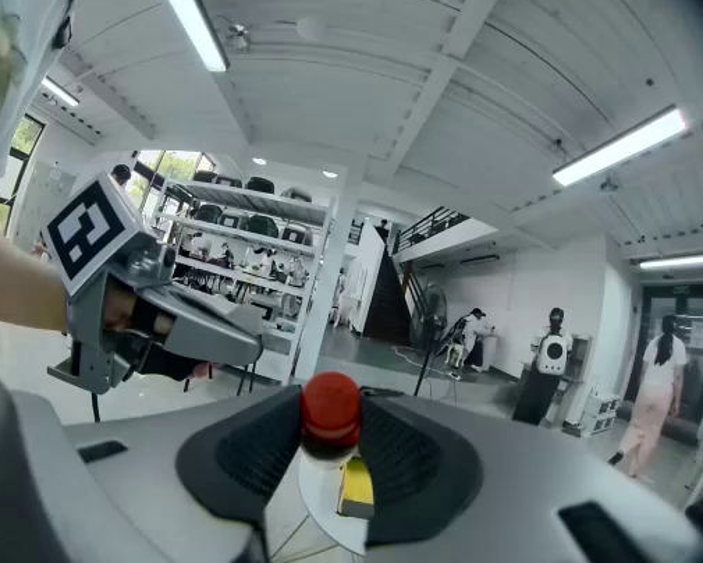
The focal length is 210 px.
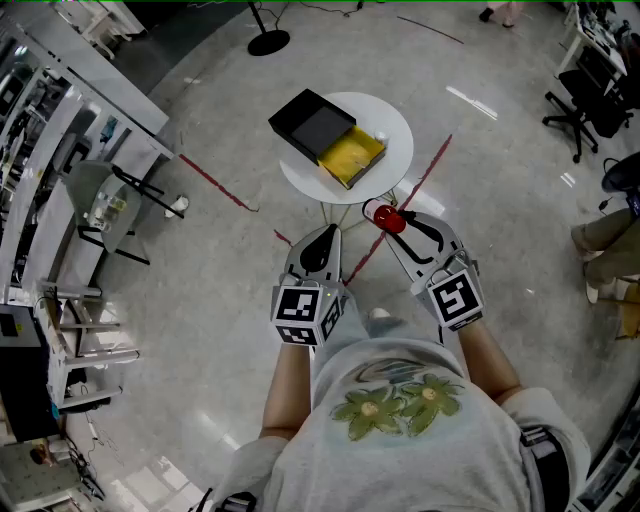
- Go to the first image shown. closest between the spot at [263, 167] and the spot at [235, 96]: the spot at [235, 96]
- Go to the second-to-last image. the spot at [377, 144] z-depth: 228 centimetres
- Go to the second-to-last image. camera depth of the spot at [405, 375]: 268 centimetres
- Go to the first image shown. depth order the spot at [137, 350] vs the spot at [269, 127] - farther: the spot at [269, 127]
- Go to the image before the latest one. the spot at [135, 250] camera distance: 12 centimetres
